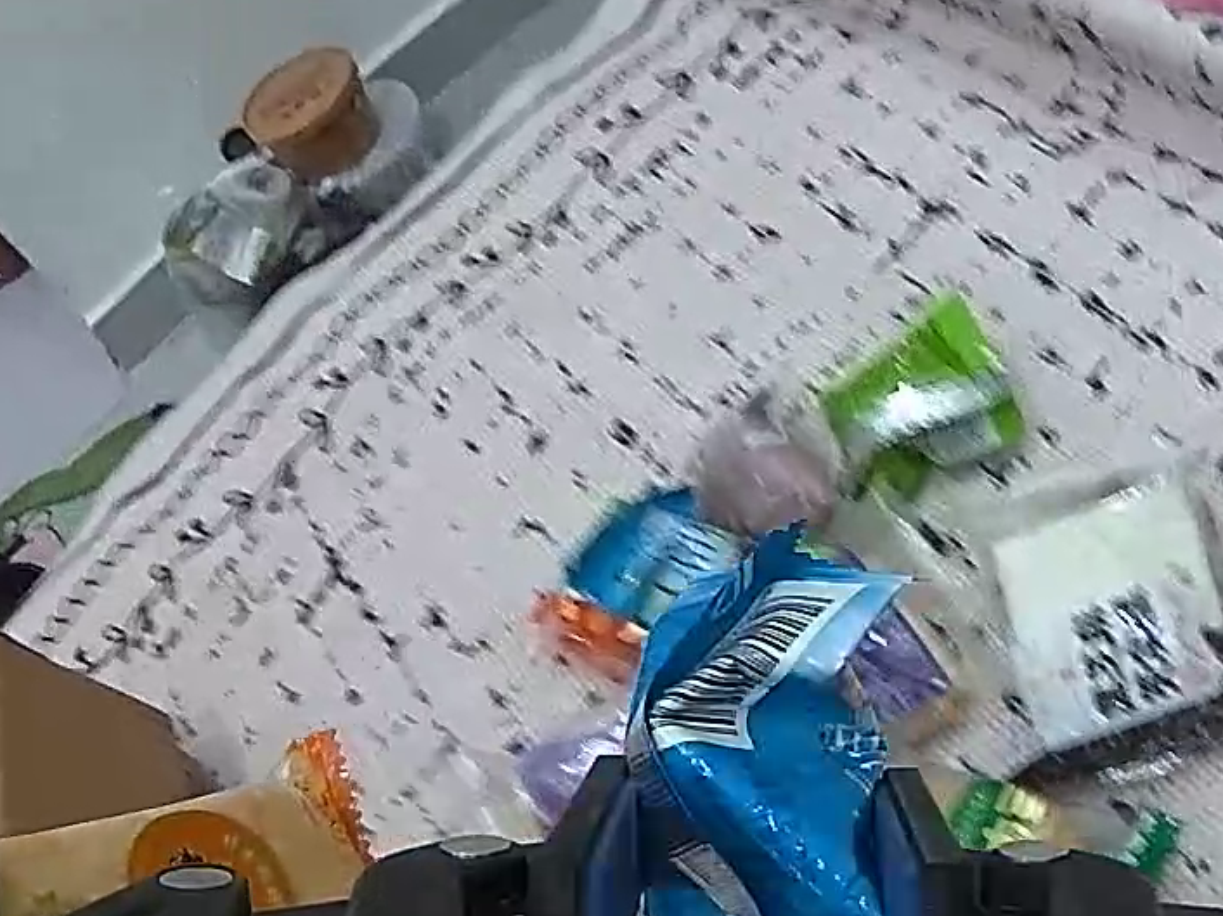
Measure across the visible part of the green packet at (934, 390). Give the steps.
True span ≈ 4.8 cm
Opposite edges: (834, 435), (1002, 361)
Span in pixels = √((1002 - 834)² + (435 - 361)²) = 184 px
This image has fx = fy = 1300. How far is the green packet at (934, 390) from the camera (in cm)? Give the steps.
Depth = focal length · true span / span in pixels = 1300 · 4.8 / 184 = 33.9 cm
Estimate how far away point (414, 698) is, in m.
0.378
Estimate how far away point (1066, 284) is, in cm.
36.3
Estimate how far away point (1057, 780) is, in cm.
28.6
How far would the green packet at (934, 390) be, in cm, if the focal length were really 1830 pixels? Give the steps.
Depth = focal length · true span / span in pixels = 1830 · 4.8 / 184 = 47.7 cm
